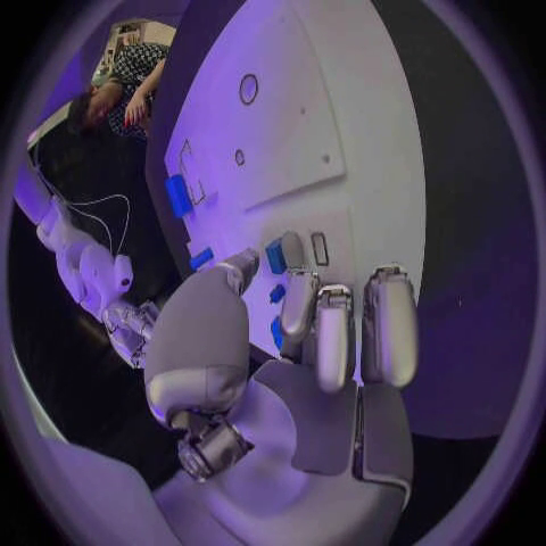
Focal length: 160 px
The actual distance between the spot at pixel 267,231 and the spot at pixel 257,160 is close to 5.4 cm.
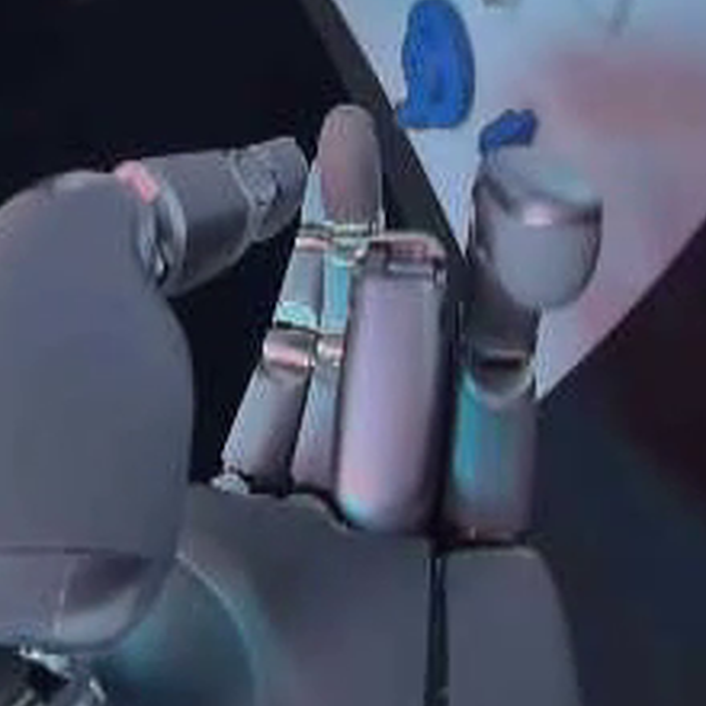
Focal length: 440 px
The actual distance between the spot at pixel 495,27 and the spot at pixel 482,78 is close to 2.5 cm.
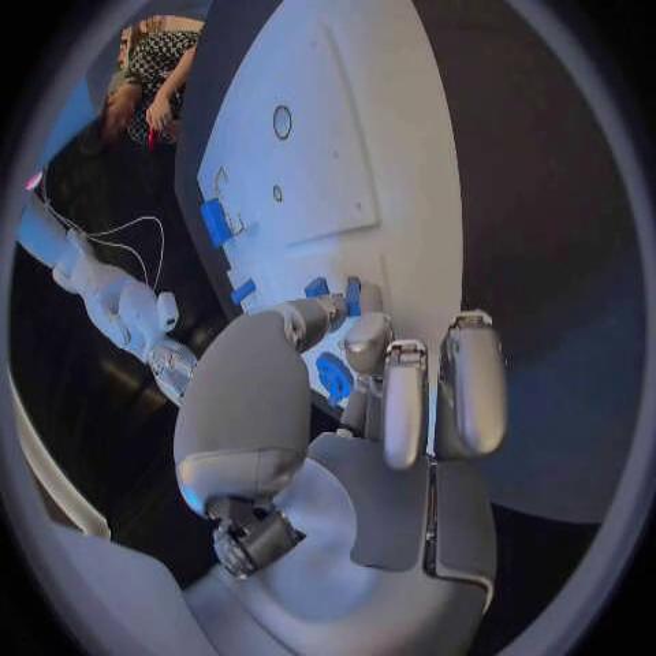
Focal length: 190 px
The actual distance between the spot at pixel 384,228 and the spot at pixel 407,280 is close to 3.1 cm.
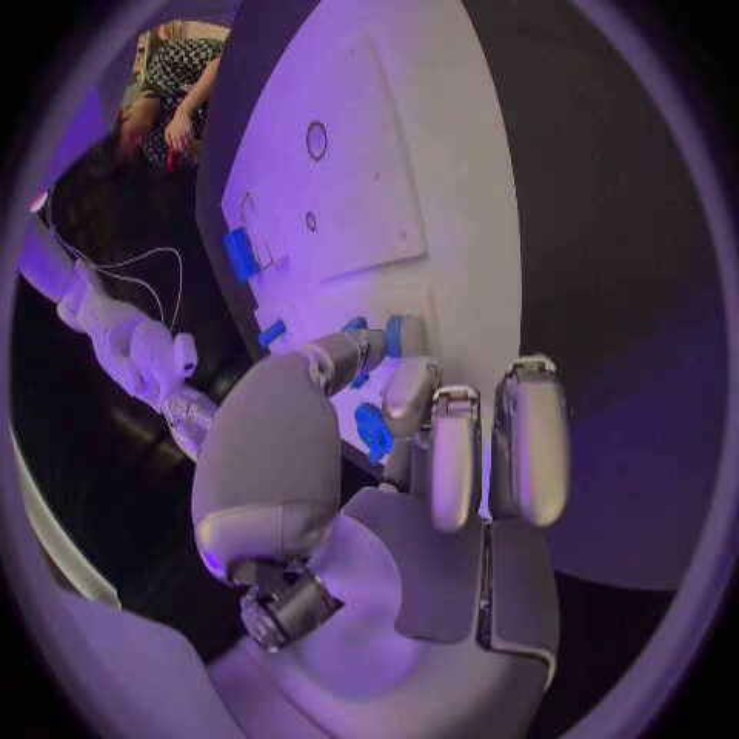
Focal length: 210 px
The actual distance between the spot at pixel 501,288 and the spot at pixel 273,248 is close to 19.7 cm.
